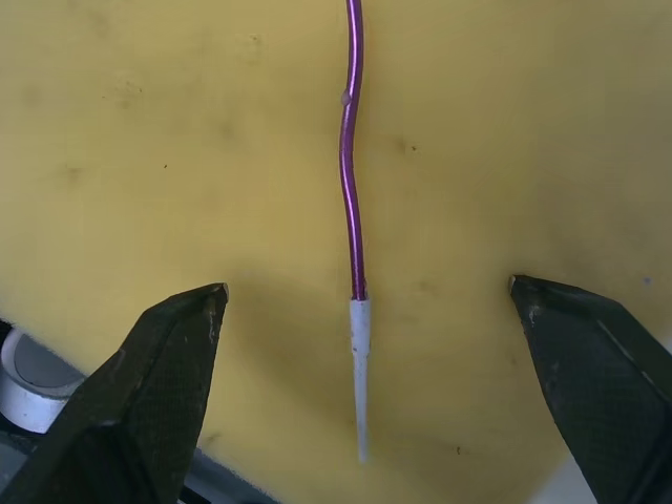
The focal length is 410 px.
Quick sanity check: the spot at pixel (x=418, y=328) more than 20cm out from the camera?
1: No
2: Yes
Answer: 1
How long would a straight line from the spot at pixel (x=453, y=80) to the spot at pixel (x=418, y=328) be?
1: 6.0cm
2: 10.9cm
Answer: 1
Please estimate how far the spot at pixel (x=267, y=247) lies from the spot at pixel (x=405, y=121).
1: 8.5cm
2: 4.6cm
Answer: 2
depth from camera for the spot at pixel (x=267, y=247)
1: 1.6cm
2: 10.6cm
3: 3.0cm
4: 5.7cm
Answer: 2
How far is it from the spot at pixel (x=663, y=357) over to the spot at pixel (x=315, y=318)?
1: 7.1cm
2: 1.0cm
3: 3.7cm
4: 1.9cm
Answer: 1
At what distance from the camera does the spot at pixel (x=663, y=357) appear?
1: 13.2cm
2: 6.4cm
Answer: 2
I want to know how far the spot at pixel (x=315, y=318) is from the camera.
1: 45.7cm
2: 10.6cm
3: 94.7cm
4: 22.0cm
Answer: 2
